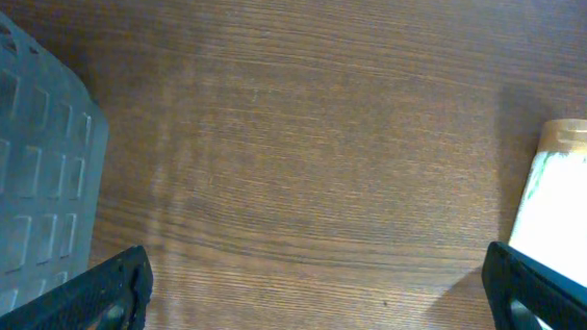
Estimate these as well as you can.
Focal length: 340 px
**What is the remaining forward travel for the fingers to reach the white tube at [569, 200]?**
It's 0.139 metres.

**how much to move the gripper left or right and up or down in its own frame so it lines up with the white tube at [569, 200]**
Move 0.190 metres to the right and 0.078 metres down.

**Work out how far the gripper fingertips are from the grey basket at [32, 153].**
That's about 0.189 metres.

